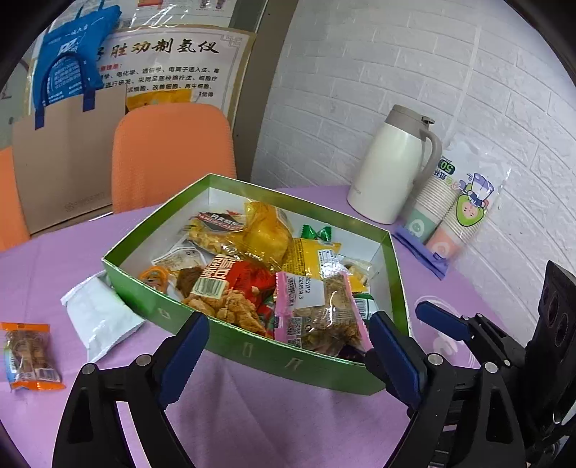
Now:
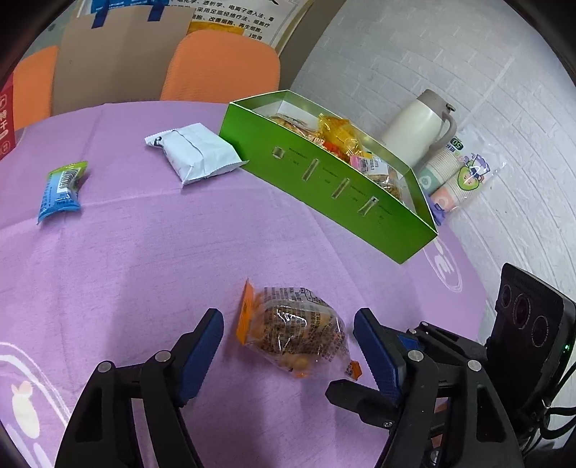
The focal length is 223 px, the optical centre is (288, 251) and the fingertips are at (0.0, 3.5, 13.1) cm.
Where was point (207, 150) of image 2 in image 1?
[99, 322]
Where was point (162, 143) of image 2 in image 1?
[68, 311]
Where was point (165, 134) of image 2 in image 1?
[70, 299]
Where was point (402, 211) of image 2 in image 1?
[338, 365]
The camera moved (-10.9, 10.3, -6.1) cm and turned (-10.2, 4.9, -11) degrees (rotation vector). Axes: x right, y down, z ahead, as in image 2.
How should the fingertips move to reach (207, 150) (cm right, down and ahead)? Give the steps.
Match in image 1: (99, 322)
Lens distortion: too large to triangulate
Estimated depth ≈ 18.8 cm
Right of the camera ≈ -7.8 cm
Down from the camera ≈ -9.7 cm
Offset = (right, down, depth) - fingertips = (-7.8, -9.7, 18.8) - (0.0, 3.5, 13.1) = (-7.8, -13.2, 5.7) cm
If I closed now, would that point be between the fingertips? no
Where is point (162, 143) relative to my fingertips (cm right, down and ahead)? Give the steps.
Match in image 1: (68, 311)
Lens distortion: too large to triangulate
Estimated depth ≈ 17.7 cm
Right of the camera ≈ -12.6 cm
Down from the camera ≈ -10.8 cm
Offset = (right, down, depth) - fingertips = (-12.6, -10.8, 17.7) - (0.0, 3.5, 13.1) = (-12.6, -14.3, 4.6) cm
If I closed now, would that point be between the fingertips? no
